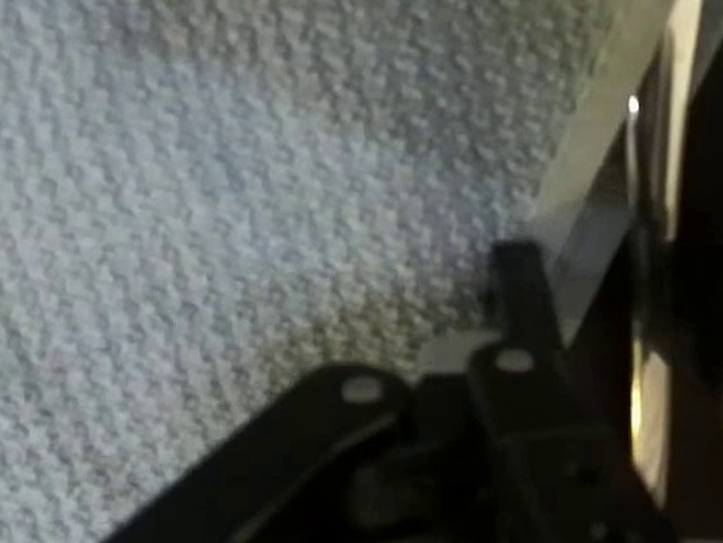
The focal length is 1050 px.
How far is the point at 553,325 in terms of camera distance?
0.456ft

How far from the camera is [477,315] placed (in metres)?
0.17

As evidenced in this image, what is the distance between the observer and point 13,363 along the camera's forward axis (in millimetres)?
170

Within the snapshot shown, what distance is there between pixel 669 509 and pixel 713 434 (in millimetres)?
16

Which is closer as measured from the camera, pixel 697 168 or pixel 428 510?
pixel 428 510

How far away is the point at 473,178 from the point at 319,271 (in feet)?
0.09

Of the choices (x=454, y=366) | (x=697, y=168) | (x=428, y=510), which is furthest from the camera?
(x=697, y=168)

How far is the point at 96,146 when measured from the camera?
0.16 meters

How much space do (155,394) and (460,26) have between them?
0.07 meters

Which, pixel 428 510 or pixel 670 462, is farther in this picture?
pixel 670 462

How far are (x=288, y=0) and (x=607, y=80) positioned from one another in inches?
1.91

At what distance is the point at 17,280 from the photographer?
0.547ft

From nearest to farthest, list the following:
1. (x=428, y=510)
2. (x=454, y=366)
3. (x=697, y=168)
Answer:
(x=428, y=510)
(x=454, y=366)
(x=697, y=168)

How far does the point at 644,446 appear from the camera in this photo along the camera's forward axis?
18.2 cm

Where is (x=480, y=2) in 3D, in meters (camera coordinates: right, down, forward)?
(0.017, -0.040, 0.151)

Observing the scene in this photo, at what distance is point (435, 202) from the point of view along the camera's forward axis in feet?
0.53

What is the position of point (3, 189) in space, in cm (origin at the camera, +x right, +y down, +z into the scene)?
(-5.4, -1.3, 16.3)

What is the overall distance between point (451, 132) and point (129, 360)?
2.45 inches

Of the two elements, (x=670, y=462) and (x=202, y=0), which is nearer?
(x=202, y=0)

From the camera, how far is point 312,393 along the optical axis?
0.12 m

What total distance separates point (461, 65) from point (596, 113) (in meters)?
0.02

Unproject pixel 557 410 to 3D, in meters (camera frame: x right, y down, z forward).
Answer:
(0.022, 0.016, 0.117)

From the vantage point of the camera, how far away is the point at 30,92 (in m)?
0.16
